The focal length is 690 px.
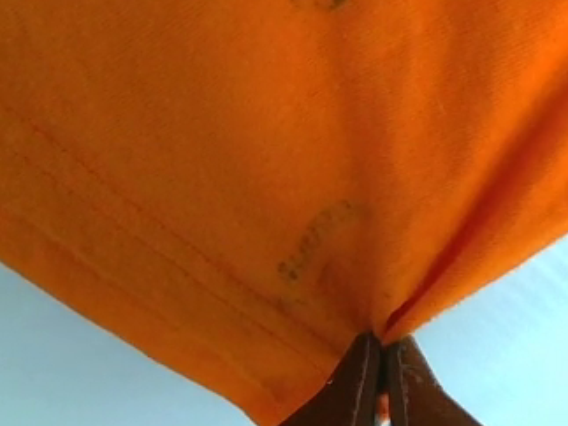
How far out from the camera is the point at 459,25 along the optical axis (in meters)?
0.11

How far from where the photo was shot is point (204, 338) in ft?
0.48

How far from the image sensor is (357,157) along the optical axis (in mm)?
122

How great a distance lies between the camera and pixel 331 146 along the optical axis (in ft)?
0.40

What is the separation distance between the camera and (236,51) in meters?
0.12

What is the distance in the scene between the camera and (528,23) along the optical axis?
0.344ft

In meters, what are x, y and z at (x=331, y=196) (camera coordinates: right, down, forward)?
(0.009, -0.003, 0.127)

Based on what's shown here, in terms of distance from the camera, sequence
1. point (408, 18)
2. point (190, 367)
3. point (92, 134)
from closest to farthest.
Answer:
point (408, 18) → point (92, 134) → point (190, 367)

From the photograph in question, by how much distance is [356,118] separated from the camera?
11.9cm

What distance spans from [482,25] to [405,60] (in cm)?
1.3

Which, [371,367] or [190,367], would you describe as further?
[190,367]

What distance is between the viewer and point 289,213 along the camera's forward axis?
0.13m

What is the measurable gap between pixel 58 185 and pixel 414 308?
70 mm

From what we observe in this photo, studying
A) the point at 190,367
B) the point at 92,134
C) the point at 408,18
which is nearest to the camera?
the point at 408,18

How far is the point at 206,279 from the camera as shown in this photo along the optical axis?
0.462 feet

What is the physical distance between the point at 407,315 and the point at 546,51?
55mm

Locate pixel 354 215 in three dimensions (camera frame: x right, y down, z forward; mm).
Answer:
(13, 1, 127)

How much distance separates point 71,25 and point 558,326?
11.1cm

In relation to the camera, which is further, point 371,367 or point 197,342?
point 197,342

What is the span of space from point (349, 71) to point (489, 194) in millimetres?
33

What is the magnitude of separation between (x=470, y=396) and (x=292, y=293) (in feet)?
0.18

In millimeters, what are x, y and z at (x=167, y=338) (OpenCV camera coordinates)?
(-24, 27, 150)
